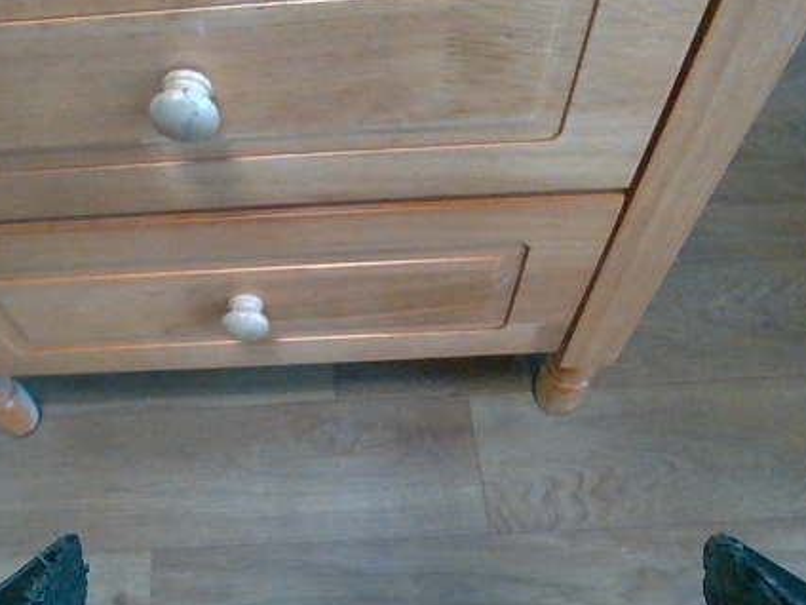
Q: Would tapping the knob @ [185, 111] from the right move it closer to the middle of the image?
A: No
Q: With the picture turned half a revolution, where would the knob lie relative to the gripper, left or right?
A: Right
